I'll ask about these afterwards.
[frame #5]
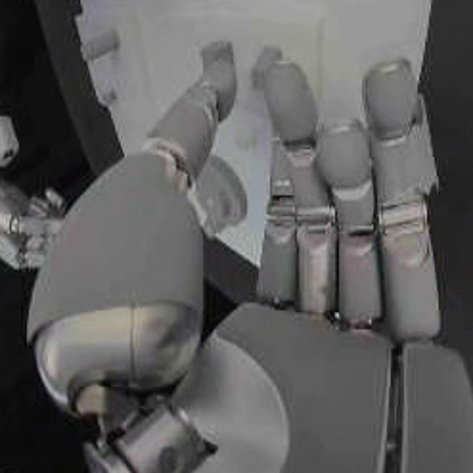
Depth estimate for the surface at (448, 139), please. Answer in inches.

3.9 inches.

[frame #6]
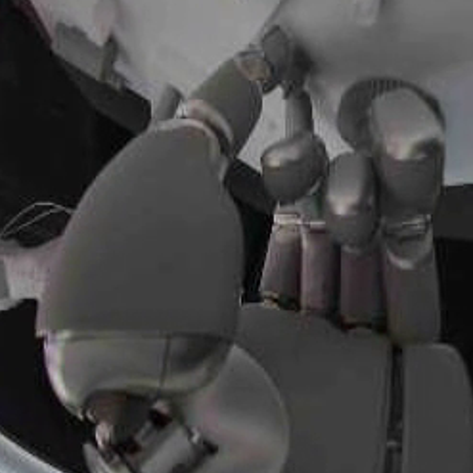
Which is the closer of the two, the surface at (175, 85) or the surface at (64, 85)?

The surface at (175, 85).

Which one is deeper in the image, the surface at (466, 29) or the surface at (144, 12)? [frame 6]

The surface at (144, 12).

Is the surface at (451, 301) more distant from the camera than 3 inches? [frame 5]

Yes.

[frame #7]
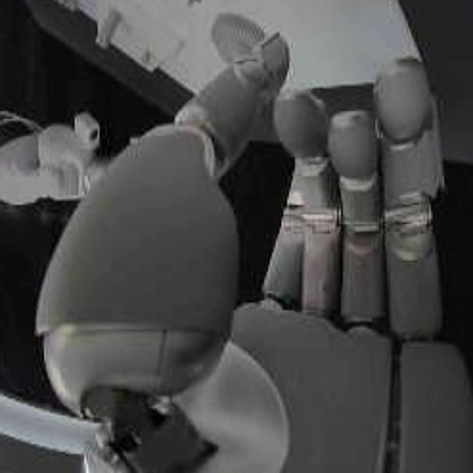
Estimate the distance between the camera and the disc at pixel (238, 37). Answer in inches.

7.4 inches.

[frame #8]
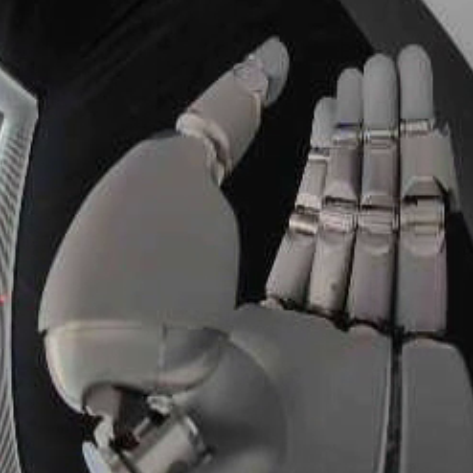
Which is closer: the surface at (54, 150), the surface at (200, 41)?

The surface at (200, 41).

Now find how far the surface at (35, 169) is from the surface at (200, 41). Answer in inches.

51.9 inches.

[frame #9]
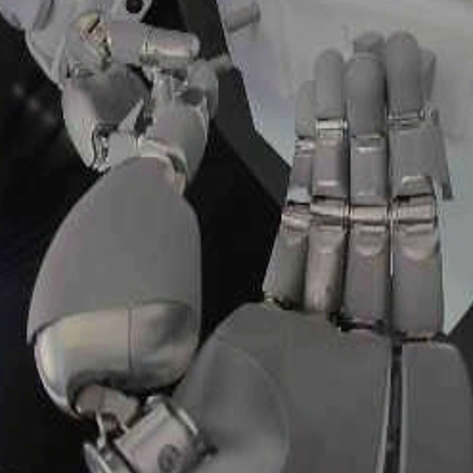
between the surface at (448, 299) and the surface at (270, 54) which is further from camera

The surface at (270, 54).

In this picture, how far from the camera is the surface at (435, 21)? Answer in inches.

3.3 inches.

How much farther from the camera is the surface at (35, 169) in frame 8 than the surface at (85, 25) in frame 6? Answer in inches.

48.6 inches.

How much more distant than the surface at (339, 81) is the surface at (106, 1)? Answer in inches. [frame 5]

3.6 inches.

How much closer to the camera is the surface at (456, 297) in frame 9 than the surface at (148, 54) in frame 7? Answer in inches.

6.3 inches.

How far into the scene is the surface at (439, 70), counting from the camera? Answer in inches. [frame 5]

3.4 inches.

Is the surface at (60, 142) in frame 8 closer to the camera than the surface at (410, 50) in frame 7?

No.

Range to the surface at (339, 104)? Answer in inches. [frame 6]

5.2 inches.

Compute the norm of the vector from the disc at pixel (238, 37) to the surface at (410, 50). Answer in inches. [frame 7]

5.5 inches.

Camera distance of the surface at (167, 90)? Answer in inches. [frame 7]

21.2 inches.

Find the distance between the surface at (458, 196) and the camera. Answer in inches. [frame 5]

4.4 inches.

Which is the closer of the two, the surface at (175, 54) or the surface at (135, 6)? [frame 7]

The surface at (135, 6).

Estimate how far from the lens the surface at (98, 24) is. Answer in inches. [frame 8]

49.1 inches.

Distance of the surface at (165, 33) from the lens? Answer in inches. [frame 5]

7.0 inches.

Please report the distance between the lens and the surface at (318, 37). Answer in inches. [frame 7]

6.5 inches.

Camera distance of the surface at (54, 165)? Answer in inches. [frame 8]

50.1 inches.

